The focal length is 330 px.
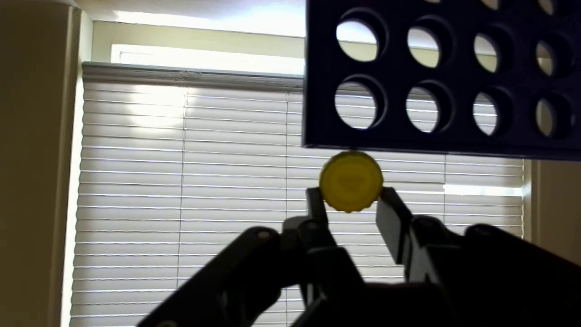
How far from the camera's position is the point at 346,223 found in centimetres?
64.5

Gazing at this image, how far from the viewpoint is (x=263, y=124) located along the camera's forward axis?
0.632 m

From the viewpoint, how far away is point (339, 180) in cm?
15.9

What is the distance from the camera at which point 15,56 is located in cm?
55.4

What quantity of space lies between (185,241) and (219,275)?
55.0 centimetres

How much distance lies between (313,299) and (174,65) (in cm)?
63.7

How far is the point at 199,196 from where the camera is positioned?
2.009 feet

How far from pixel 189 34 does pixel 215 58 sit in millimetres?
67

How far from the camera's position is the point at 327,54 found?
15.4 centimetres

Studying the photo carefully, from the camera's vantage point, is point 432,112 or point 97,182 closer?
point 97,182

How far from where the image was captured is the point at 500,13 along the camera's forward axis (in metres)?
0.168

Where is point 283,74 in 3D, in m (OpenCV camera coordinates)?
(-0.017, -0.174, 0.635)

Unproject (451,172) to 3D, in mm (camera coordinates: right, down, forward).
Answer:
(321, 14, 673)

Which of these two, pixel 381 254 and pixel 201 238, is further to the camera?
pixel 381 254

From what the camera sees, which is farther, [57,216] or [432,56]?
[432,56]

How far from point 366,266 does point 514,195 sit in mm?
345

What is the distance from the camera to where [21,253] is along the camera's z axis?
0.545 m

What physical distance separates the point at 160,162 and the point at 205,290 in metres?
0.560

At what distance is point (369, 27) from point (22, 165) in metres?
0.620

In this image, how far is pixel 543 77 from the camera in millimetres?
171

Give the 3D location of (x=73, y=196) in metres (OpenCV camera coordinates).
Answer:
(-0.378, 0.052, 0.575)
